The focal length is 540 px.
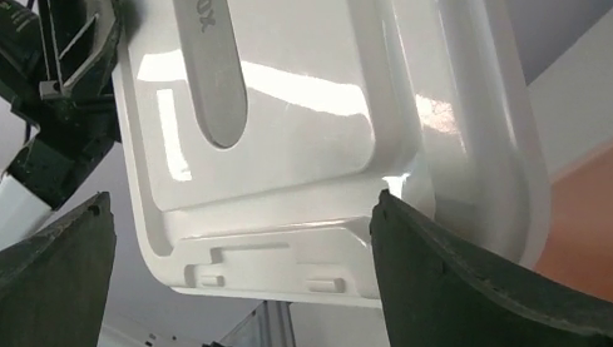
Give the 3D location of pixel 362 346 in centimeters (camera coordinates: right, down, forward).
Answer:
(6.9, 21.7, 70.6)

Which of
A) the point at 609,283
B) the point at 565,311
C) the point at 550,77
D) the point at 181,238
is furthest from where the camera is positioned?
the point at 550,77

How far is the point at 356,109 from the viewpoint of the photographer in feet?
0.495

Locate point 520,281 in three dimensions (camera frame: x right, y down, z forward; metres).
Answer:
(0.034, 0.017, 0.092)

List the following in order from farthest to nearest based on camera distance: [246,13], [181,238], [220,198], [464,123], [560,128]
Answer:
[560,128] → [181,238] → [220,198] → [246,13] → [464,123]

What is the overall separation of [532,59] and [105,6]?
784mm

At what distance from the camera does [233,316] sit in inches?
39.15

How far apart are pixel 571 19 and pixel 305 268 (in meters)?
0.849

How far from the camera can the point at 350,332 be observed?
745 millimetres

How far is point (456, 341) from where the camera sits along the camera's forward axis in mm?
94

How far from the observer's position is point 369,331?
0.716 meters

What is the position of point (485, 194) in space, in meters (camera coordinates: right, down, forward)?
(0.042, 0.005, 0.133)

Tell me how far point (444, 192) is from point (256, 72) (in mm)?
78

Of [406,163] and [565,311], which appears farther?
[406,163]

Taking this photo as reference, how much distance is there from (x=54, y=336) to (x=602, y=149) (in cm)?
41.8

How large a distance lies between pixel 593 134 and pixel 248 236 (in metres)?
0.588

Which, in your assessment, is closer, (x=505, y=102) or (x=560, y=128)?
(x=505, y=102)

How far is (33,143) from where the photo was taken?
40.5cm

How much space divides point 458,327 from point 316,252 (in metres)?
0.082

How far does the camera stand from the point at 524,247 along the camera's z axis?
14.0 centimetres

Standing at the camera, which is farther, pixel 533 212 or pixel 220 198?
pixel 220 198

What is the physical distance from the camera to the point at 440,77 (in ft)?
0.444

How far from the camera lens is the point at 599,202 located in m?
0.433
